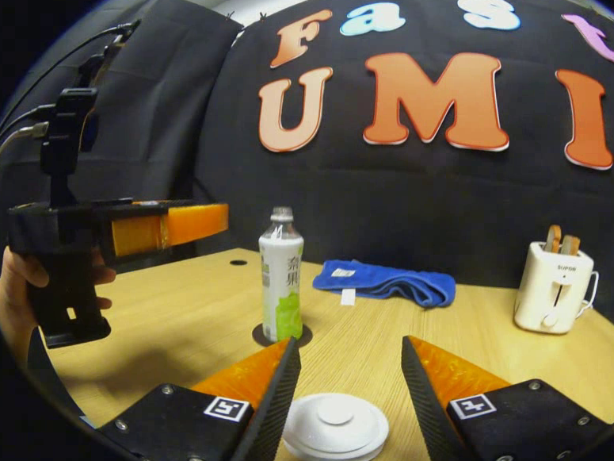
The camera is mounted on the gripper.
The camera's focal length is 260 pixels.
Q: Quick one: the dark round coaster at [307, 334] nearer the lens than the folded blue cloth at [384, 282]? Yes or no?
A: yes
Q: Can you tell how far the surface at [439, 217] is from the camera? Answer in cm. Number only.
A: 52.5
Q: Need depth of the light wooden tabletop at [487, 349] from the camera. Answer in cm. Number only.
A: 25.8
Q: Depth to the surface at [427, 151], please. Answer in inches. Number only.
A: 20.0
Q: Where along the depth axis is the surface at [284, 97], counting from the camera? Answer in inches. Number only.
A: 28.0
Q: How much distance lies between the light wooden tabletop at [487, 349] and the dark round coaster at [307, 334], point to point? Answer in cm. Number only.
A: 28.0
